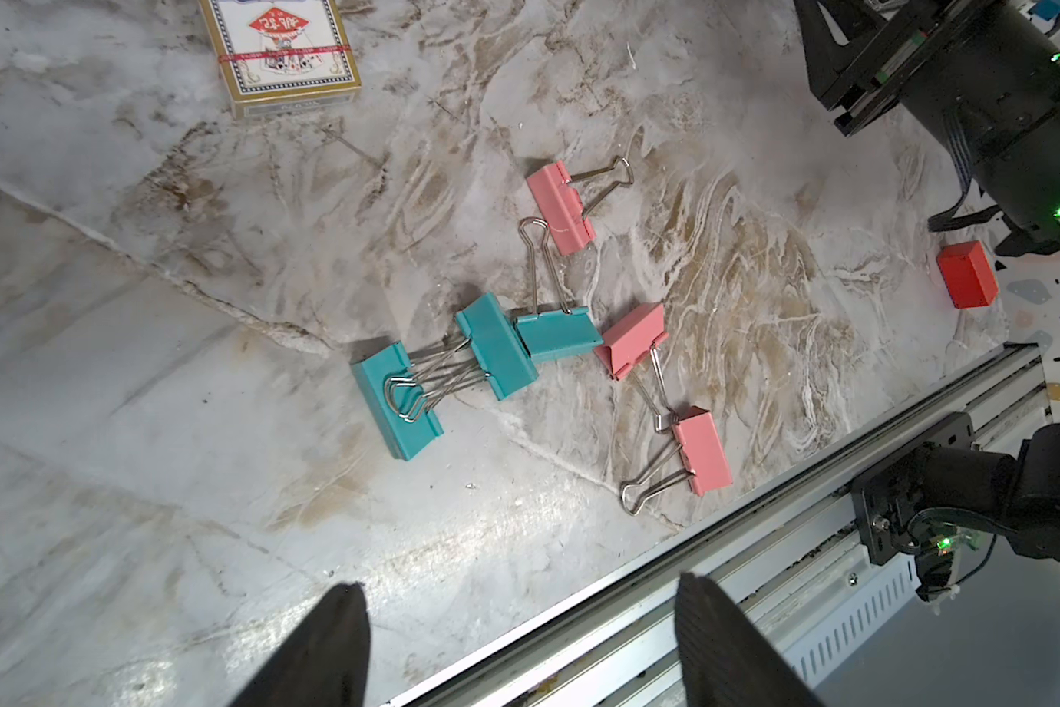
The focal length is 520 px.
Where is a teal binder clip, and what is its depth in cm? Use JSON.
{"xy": [499, 350], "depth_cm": 27.6}
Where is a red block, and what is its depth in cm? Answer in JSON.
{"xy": [965, 267], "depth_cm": 51.9}
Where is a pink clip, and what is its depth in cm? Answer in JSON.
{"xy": [637, 335], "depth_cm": 32.7}
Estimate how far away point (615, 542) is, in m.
0.322
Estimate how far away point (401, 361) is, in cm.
25.8
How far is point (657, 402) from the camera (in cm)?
34.7
